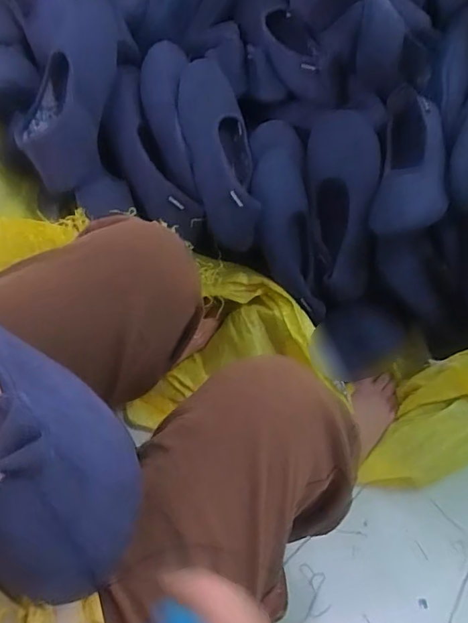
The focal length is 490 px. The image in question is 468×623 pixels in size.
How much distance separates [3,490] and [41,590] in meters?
0.056

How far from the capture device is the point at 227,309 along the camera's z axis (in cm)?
75.4

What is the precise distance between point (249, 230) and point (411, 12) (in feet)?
1.567

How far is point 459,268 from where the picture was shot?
708 mm

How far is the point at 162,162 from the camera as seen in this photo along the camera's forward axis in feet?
2.149

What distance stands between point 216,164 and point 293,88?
0.212 m

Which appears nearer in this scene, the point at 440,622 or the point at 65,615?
the point at 65,615

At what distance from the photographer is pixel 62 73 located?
63.9cm

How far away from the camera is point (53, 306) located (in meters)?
0.340

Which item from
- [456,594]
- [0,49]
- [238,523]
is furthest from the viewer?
[456,594]

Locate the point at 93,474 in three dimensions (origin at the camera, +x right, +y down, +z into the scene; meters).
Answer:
(-0.072, 0.084, 0.251)

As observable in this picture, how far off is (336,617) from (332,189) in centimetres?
61.3

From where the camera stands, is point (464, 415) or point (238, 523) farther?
point (464, 415)

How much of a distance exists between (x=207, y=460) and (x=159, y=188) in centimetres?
43.0

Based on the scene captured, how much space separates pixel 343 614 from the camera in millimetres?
701

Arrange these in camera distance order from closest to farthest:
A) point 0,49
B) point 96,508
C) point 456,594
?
point 96,508
point 0,49
point 456,594

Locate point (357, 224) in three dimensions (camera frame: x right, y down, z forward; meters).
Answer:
(0.172, -0.122, 0.680)

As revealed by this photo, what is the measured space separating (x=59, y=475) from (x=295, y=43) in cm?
71.3

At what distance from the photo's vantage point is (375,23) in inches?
24.80

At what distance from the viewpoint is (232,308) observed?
75.3 centimetres

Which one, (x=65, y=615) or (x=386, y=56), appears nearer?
(x=65, y=615)

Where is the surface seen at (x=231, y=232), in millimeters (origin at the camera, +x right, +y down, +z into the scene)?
(-3, -105, 651)

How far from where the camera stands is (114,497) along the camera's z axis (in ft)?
0.821
